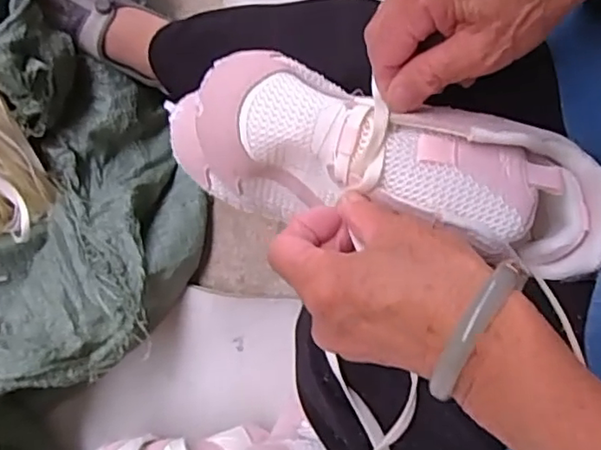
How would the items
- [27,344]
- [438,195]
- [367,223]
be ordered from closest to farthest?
[367,223] < [438,195] < [27,344]

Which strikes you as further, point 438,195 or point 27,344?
point 27,344

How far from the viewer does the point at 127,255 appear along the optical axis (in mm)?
617

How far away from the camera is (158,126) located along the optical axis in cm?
70.1

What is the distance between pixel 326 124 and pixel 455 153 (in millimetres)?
71

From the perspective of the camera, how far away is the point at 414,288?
0.791 feet

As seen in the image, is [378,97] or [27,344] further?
[27,344]

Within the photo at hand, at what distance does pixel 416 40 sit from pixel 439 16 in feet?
0.053

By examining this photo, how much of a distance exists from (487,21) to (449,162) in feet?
0.245

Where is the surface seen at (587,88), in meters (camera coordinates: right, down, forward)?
(0.169, -0.080, 0.342)

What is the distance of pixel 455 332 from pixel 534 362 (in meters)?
0.030

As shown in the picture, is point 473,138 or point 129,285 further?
point 129,285

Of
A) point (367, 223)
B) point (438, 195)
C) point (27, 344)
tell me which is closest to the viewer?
point (367, 223)

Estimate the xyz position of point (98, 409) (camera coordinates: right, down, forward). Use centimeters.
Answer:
(-21.8, 19.9, 66.2)

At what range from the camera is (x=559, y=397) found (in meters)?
0.211

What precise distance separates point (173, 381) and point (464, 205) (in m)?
0.461

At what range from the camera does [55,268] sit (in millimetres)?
608

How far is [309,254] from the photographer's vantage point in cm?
27.1

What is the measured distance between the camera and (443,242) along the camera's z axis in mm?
253

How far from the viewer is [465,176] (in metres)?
0.314

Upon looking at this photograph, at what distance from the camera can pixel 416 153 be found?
31.5 cm

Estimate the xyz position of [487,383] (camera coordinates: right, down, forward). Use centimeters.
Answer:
(7.2, 6.0, 22.9)

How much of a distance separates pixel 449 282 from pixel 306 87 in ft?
0.475
